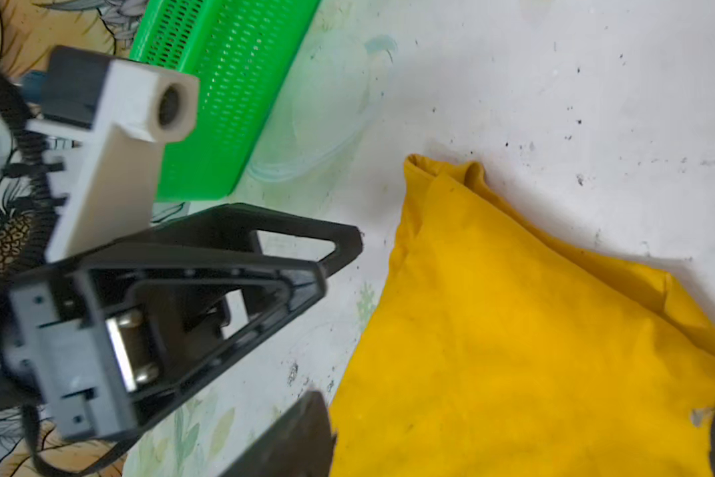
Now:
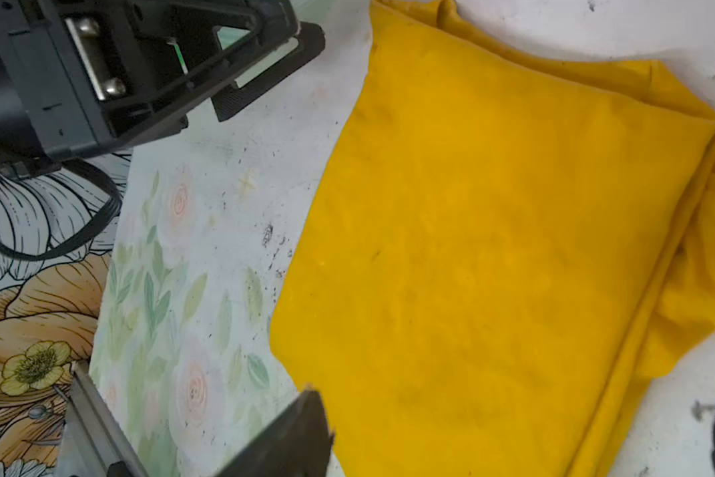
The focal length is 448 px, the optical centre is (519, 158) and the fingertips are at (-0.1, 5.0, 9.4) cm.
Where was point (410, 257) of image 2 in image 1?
[442, 438]
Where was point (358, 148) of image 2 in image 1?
[402, 308]
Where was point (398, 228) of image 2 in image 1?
[433, 406]
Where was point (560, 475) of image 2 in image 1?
out of view
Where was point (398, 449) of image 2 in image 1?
out of view
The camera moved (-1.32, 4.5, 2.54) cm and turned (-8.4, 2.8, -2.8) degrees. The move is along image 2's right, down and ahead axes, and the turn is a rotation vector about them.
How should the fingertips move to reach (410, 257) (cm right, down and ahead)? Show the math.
In image 1: (442, 438)
Lens distortion: small, but non-square pixels can throw off triangulation
Estimated depth ≈ 22.4 cm
Right of the camera ≈ -5.4 cm
Down from the camera ≈ 4.6 cm
Offset = (right, down, depth) − fingertips = (-5.4, 4.6, 22.4) − (-0.1, 5.0, 9.4) = (-5.3, -0.4, 13.0) cm
Would the fingertips close on that exact spot? no
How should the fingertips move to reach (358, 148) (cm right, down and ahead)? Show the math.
In image 1: (402, 308)
Lens distortion: small, but non-square pixels can throw off triangulation
Estimated depth ≈ 26.0 cm
Right of the camera = (x − centre x) × depth / focal length = (358 − 519) × 26.0 / 448 = -9.3 cm
Down from the camera = (y − centre y) × depth / focal length = (148 − 158) × 26.0 / 448 = -0.6 cm
Offset = (right, down, depth) − fingertips = (-9.3, -0.6, 26.0) − (-0.1, 5.0, 9.4) = (-9.2, -5.6, 16.6) cm
Would the fingertips close on that exact spot? no
